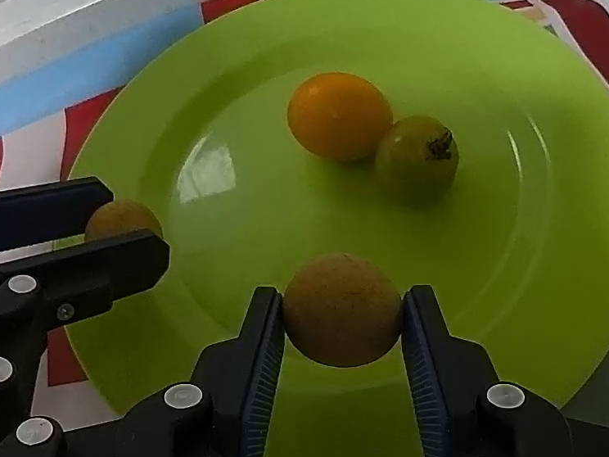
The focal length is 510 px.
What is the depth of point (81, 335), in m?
0.147
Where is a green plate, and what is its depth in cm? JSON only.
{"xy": [565, 258], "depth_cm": 14.5}
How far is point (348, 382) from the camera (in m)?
0.139
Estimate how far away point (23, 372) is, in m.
0.079
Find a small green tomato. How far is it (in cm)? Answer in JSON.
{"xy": [417, 160], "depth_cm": 16.1}
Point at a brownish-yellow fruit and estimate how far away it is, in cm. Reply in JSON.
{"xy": [123, 219], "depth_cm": 14.2}
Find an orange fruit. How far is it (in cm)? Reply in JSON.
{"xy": [340, 116], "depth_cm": 17.8}
